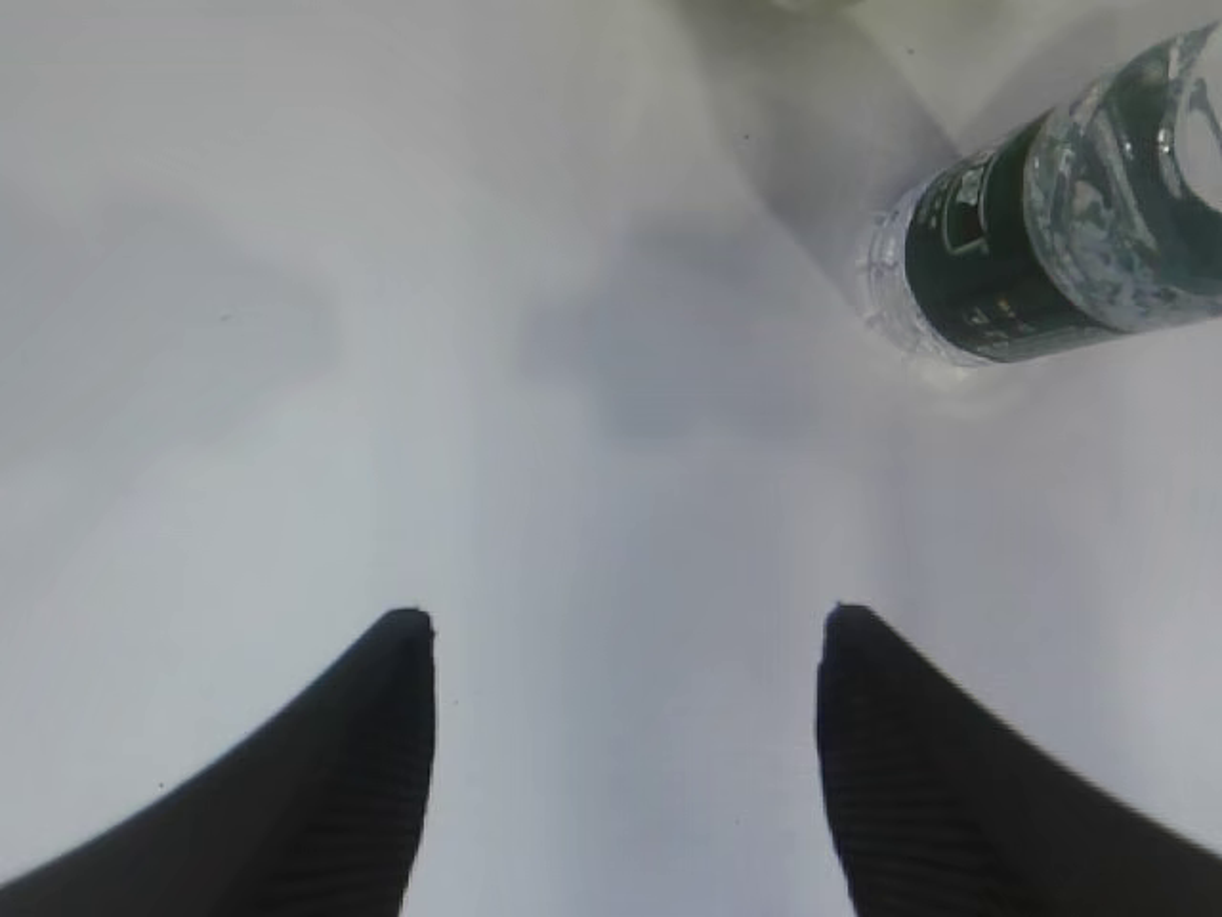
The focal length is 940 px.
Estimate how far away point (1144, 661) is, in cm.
29.0
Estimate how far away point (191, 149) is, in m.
0.241
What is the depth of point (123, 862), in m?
0.067
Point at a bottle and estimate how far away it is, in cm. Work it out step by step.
Pixel: (1066, 237)
Opposite edges: (1032, 123), (1081, 345)
Span in pixels = √((1081 - 1032)² + (345 - 123)²) = 227 px
Real span ≈ 5.1 cm
Depth = focal length × real span / span in pixels = 940 × 5.1 / 227 = 21.1 cm
